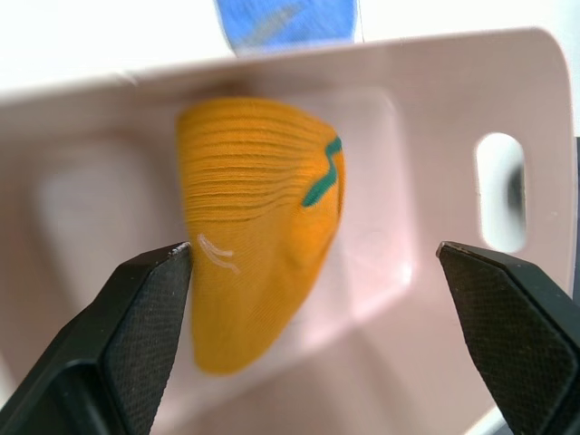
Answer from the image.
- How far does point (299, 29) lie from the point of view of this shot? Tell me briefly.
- The depth is 0.176 m.
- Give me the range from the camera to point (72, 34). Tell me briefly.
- It's 0.139 m away.
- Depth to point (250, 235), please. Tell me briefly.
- Around 0.109 m.
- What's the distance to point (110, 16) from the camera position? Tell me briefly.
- The depth is 0.145 m.
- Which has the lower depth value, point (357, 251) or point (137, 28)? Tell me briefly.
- That would be point (137, 28).
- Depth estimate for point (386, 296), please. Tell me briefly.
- I'd estimate 0.245 m.
